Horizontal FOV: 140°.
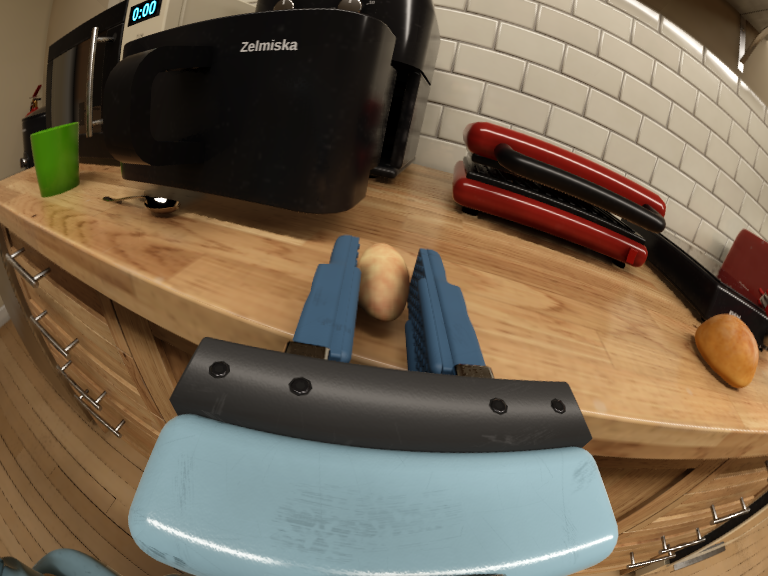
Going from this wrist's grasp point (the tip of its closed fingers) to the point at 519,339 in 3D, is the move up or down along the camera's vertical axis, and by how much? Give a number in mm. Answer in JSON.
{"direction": "down", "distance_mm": 41}

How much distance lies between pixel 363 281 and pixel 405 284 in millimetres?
20

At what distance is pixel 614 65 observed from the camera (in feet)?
1.419

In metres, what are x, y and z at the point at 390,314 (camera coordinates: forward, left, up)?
(0.139, -0.003, -0.012)

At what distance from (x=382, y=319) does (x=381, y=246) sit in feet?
0.153

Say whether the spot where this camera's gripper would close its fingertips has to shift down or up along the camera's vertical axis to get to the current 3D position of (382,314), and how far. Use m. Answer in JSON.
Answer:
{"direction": "down", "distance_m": 0.022}

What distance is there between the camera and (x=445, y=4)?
463 mm

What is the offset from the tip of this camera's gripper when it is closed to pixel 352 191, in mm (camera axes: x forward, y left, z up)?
(67, 23, 60)

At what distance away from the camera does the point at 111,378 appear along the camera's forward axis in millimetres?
375

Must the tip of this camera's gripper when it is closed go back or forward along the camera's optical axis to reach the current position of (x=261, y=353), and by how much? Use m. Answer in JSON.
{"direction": "back", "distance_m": 0.089}

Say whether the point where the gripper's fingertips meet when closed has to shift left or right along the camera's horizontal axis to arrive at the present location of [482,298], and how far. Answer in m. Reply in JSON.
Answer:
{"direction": "right", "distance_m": 0.068}

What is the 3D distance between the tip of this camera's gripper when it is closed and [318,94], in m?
0.117

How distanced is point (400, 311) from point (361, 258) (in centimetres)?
3.8

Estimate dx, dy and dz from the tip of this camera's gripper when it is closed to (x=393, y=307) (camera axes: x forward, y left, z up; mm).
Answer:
(-13, -4, -19)

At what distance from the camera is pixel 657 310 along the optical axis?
0.266 metres

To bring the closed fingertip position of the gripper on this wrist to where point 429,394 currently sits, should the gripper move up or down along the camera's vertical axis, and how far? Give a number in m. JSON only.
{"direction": "down", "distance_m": 0.033}

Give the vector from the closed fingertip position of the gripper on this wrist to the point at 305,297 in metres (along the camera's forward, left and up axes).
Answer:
(0.020, 0.044, -0.016)

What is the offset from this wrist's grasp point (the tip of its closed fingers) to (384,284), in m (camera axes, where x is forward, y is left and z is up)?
(-0.010, 0.000, -0.009)

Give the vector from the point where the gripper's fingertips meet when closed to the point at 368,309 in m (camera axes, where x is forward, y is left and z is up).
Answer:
(-0.013, 0.007, -0.020)

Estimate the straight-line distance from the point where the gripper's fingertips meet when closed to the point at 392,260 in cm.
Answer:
0.6
